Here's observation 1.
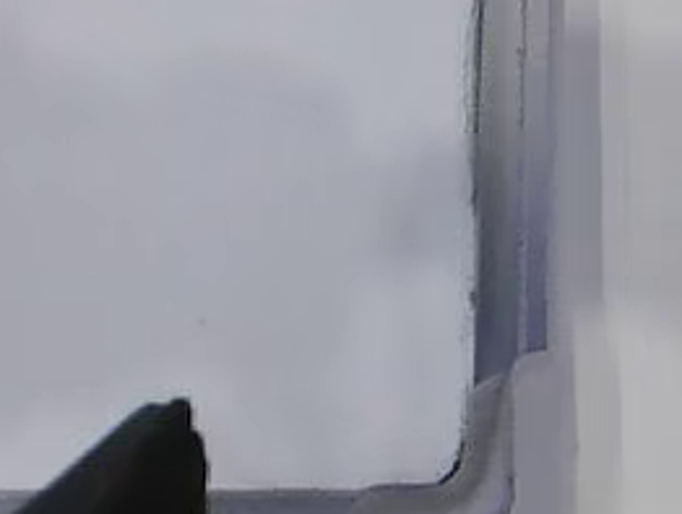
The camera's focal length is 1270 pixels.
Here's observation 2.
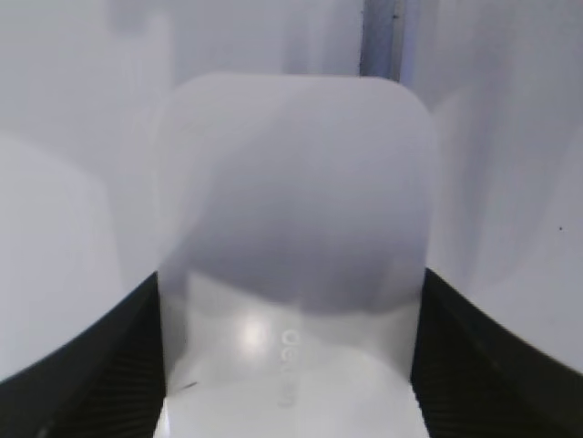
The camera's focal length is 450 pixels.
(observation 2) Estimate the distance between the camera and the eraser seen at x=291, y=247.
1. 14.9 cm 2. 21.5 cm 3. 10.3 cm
3
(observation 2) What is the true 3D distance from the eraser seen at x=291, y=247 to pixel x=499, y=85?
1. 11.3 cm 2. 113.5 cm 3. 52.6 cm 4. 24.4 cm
1
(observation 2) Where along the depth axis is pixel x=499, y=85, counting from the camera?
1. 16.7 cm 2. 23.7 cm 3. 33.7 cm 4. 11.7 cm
1
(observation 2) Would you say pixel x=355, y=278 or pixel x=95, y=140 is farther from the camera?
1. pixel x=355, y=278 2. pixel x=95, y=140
2
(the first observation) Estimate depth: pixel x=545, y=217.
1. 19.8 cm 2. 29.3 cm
2
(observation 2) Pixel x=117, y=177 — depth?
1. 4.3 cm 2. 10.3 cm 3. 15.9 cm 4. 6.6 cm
3
